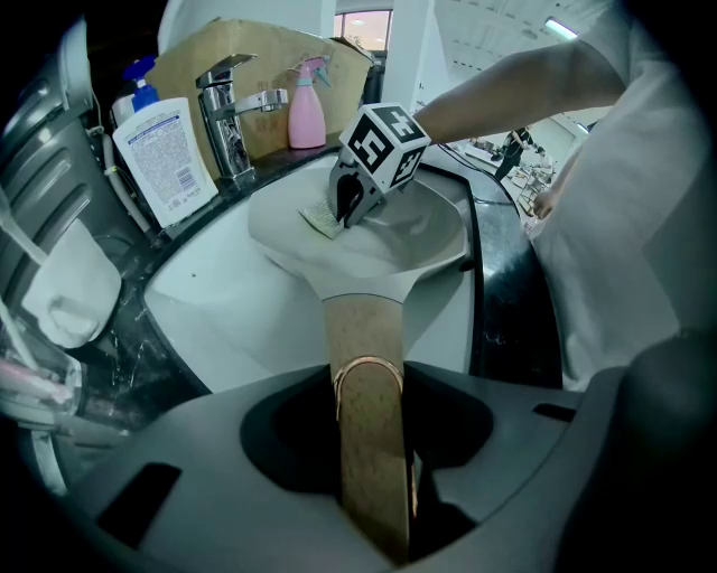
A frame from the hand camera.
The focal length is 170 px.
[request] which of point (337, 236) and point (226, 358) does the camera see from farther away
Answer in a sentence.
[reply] My answer is point (337, 236).
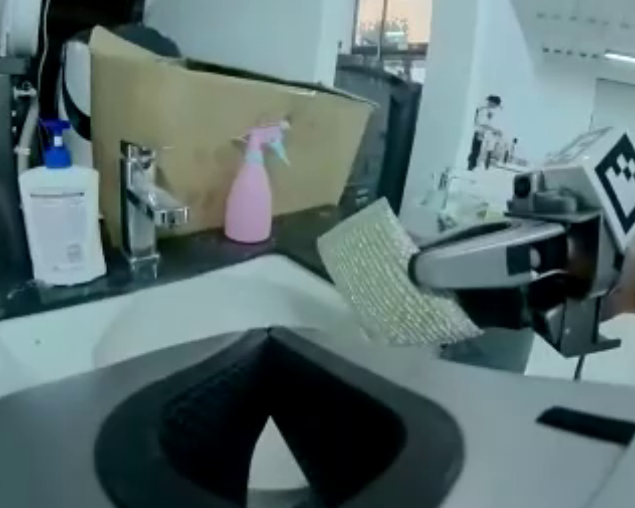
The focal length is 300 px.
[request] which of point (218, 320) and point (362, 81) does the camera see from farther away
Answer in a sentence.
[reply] My answer is point (362, 81).
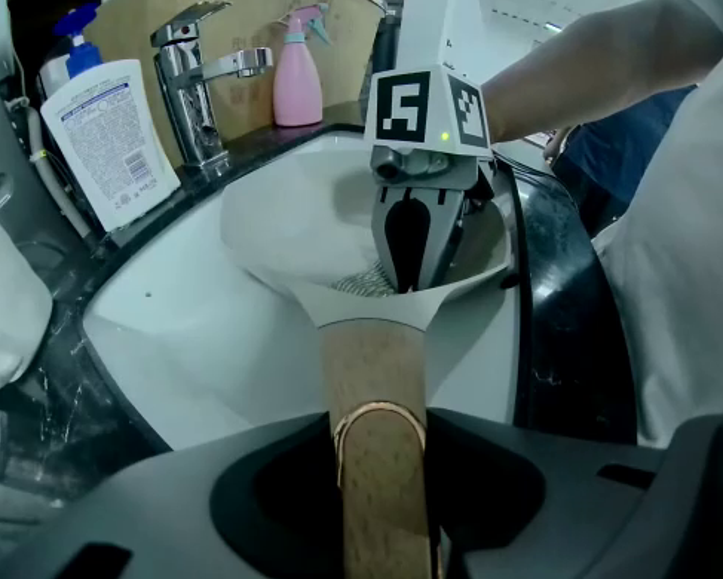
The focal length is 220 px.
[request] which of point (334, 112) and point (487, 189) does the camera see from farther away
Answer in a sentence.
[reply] My answer is point (334, 112).
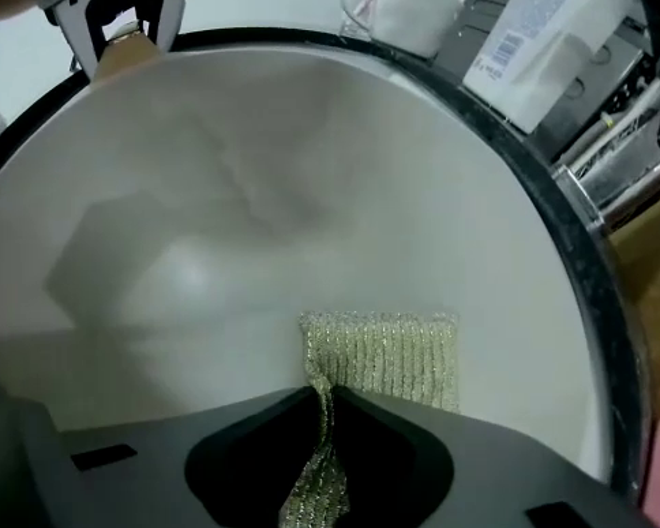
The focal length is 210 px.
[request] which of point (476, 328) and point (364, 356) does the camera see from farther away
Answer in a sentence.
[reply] My answer is point (364, 356).
